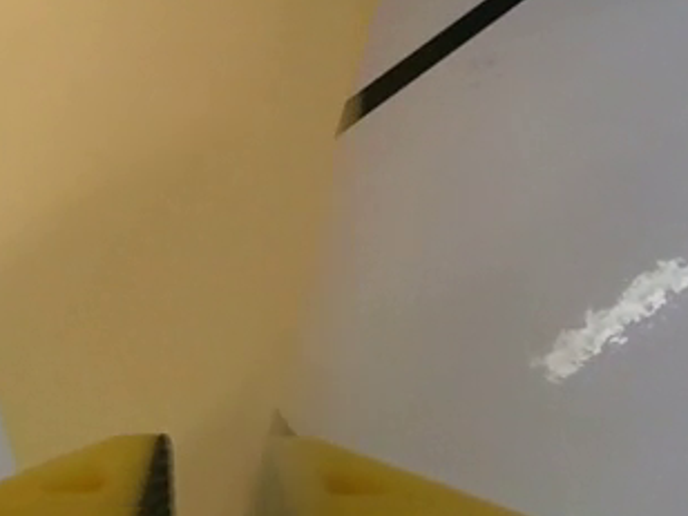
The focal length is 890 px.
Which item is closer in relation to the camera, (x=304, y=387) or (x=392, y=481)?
(x=392, y=481)

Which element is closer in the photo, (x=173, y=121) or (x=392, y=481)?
(x=392, y=481)

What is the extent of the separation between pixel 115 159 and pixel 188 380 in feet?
0.12

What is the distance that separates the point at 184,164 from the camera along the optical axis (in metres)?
0.14

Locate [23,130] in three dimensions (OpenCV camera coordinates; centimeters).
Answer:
(-5.6, -2.2, 14.7)

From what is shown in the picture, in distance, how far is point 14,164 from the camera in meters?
0.15

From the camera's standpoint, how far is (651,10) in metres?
0.14

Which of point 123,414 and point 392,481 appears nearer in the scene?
point 392,481

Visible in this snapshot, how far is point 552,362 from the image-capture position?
13.3 centimetres

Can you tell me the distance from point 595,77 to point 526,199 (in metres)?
0.02

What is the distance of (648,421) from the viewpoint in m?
0.13

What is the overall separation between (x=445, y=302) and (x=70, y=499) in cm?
7.3

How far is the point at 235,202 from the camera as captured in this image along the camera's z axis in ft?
0.46

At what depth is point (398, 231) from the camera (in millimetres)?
139

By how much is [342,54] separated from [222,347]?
2.00 inches

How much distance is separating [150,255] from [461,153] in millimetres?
51

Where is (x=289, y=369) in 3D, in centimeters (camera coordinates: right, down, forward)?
(-0.9, 1.7, 13.7)

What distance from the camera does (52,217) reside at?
0.470ft

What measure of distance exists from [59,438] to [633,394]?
8.5 cm

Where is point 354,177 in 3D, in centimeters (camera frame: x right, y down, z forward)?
(0.1, -1.3, 14.2)

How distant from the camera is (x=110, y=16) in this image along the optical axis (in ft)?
0.48
